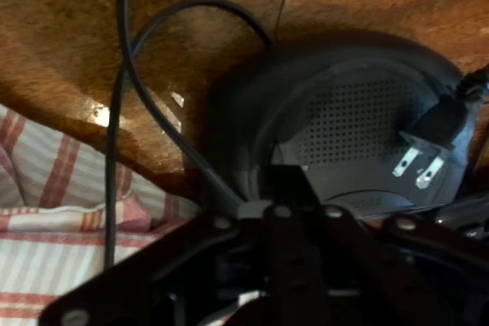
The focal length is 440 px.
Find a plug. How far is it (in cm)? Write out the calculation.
Position in the image: (431, 136)
Opposite edges: (400, 176), (459, 100)
Size in the image = sqrt((459 - 400)^2 + (176 - 100)^2) = 96 px
Real size: about 4.2 cm
Distance = focal length * real size / size in the image = 440 * 4.2 / 96 = 19.2 cm
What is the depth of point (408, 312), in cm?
8.1
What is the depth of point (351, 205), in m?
0.204
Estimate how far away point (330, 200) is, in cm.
20.2
